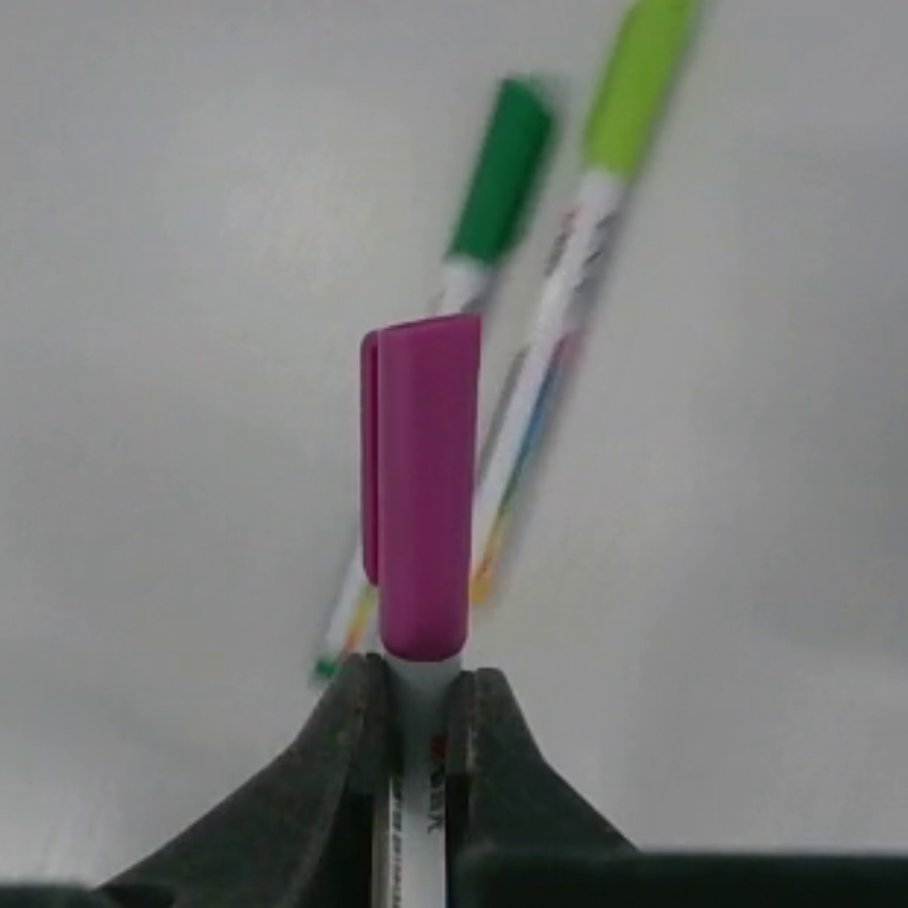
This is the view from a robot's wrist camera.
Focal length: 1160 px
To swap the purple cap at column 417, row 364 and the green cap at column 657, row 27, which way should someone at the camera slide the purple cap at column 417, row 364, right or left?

Right.

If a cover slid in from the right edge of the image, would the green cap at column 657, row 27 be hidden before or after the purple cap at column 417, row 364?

Before.

